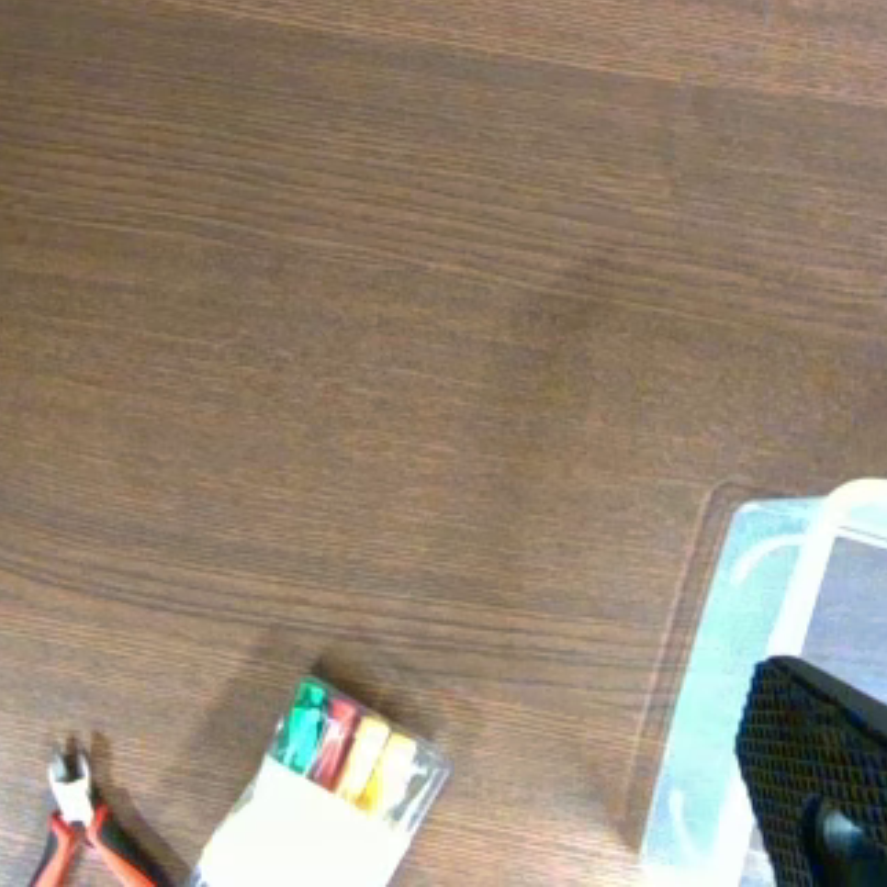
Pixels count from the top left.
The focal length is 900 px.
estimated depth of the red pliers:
37.4 cm
